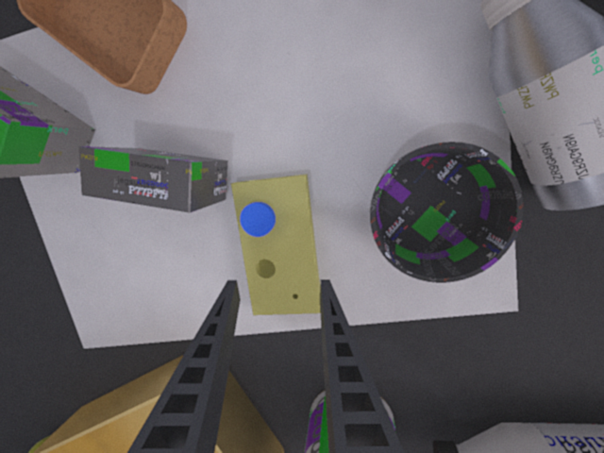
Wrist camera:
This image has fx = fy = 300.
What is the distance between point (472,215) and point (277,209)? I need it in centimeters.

12.6

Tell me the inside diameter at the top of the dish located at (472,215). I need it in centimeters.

7.3

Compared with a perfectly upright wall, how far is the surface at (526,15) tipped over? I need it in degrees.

52

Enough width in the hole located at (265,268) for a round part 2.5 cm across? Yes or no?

No

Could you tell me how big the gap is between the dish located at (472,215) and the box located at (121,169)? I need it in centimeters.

9.9

